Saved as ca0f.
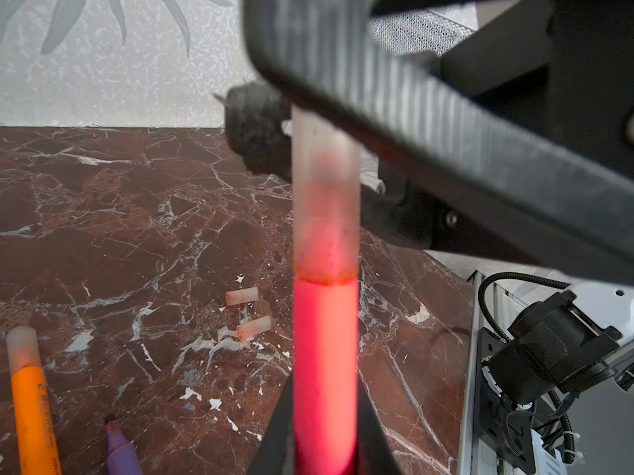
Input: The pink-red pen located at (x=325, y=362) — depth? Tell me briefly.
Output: About 5.6 centimeters.
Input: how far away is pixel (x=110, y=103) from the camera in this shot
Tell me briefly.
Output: It's about 51.8 centimeters away.
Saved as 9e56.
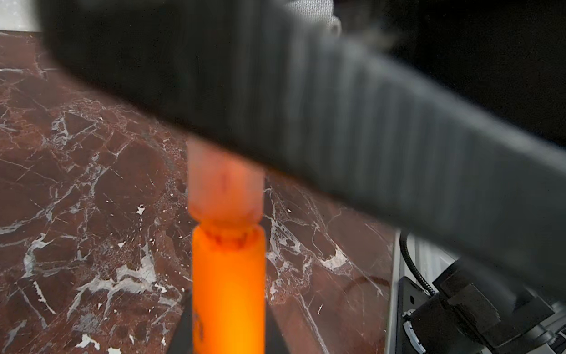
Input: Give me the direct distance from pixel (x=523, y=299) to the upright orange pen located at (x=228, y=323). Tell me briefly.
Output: Best guess: 40.0 centimeters.
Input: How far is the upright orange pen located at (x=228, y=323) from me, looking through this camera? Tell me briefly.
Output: Around 5.9 centimeters.
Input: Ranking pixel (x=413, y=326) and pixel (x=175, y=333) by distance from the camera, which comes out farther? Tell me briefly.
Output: It would be pixel (x=413, y=326).
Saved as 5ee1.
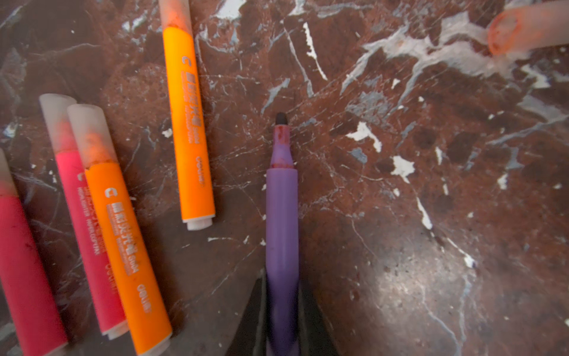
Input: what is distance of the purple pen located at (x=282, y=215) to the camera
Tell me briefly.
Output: Its depth is about 8.9 centimeters.
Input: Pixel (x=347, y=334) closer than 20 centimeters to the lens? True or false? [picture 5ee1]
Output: True
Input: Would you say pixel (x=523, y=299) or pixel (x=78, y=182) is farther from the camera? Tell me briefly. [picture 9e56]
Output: Farther: pixel (x=523, y=299)
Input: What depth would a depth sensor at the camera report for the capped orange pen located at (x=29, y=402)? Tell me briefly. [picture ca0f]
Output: 18.6 centimeters or so.
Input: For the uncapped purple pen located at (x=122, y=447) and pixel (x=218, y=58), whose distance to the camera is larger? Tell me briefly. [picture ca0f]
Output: The more distant is pixel (x=218, y=58).
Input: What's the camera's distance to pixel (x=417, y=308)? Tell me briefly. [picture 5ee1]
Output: Approximately 8.9 centimeters.
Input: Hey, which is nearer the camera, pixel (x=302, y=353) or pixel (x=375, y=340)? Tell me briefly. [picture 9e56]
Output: It's pixel (x=302, y=353).
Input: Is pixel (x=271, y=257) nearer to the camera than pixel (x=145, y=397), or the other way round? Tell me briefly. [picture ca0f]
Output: It looks like pixel (x=145, y=397) is nearer.
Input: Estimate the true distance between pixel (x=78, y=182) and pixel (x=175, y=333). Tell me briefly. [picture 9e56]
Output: I get 31.2 centimeters.
